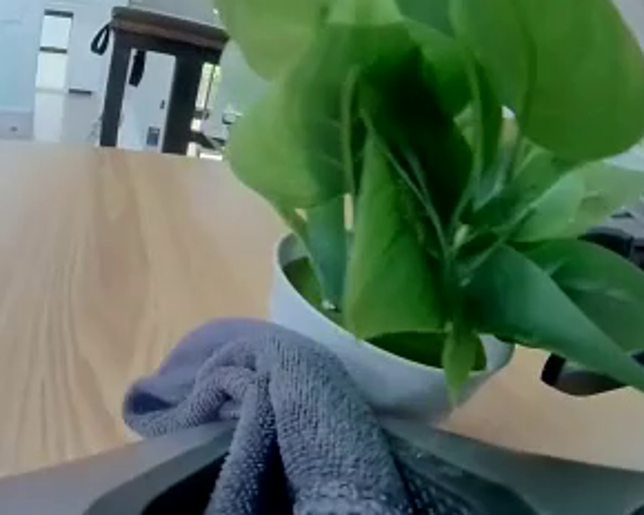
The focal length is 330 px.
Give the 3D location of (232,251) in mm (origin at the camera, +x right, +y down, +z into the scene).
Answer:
(-93, -6, 339)

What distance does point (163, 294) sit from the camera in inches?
9.71

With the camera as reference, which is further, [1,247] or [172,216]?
[172,216]

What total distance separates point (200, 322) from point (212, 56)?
0.659 metres

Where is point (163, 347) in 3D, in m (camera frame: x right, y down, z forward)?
(-0.103, 0.059, 0.200)

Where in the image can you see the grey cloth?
(283, 436)

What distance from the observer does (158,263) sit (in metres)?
0.280

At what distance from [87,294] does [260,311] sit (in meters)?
0.136

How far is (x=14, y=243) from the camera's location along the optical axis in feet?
0.757

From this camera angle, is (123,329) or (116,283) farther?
(116,283)

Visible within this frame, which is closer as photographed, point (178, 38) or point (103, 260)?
point (103, 260)

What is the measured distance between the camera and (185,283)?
268 mm

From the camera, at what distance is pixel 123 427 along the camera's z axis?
142 millimetres

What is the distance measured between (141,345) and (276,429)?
15.0 cm

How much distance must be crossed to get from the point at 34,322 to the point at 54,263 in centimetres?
7.7

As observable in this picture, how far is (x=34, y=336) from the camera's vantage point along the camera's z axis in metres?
0.164

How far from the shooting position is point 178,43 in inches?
23.71

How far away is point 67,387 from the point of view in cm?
14.7

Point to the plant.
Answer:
(449,136)
